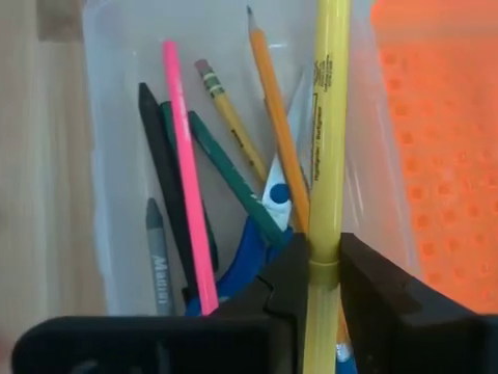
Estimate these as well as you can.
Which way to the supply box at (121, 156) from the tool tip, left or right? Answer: left
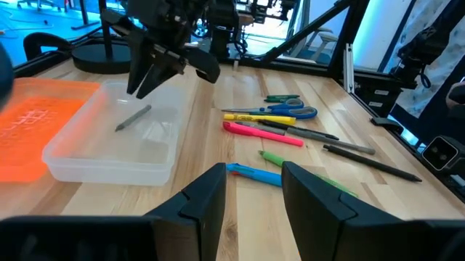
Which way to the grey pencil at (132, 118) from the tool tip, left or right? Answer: left
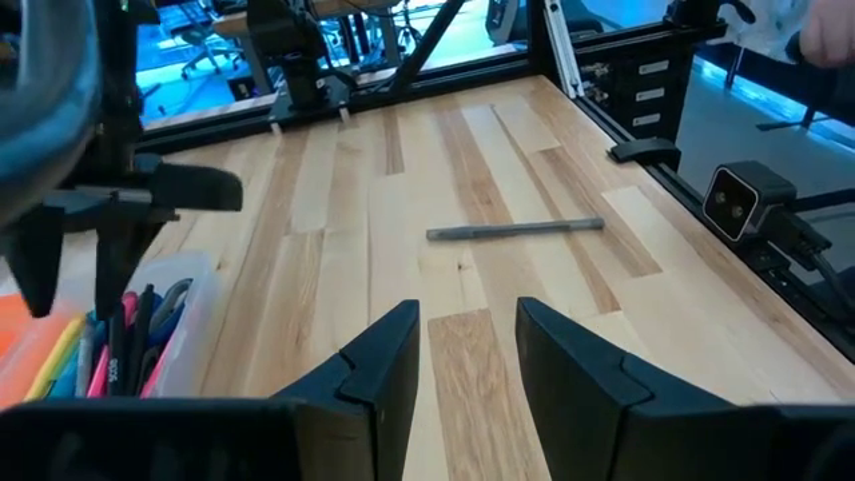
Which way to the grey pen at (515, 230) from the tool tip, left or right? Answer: right
